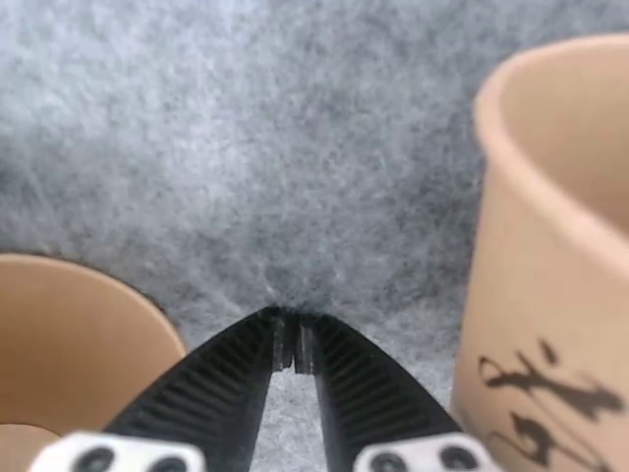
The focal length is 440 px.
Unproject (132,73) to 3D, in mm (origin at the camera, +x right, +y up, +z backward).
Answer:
(-60, 51, -138)

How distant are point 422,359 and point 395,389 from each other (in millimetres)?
106

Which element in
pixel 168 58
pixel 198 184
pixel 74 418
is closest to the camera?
pixel 168 58

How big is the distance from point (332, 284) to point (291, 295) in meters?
0.018

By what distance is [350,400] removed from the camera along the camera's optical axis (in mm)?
96

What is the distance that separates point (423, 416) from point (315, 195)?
0.297ft

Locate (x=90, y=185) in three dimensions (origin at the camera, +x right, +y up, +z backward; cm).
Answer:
(-8.2, 1.8, -15.7)

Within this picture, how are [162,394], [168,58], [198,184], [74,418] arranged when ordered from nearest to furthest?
[162,394] < [168,58] < [198,184] < [74,418]

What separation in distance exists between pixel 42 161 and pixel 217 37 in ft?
0.248

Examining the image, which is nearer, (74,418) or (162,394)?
(162,394)

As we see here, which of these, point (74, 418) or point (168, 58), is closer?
point (168, 58)

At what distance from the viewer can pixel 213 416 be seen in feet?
0.293

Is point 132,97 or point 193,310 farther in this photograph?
point 193,310

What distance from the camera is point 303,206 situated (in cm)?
16.2

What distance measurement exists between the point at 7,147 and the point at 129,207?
0.043 metres

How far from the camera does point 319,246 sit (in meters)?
0.171

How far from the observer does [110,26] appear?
0.132m

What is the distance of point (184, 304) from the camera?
0.183 meters

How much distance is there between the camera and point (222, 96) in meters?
0.142

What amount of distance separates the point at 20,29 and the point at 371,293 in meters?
0.148

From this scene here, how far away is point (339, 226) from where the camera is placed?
167 millimetres

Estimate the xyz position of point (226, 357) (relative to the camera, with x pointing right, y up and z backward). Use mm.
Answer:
(-24, -29, -107)

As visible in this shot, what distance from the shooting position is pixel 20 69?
0.138 meters
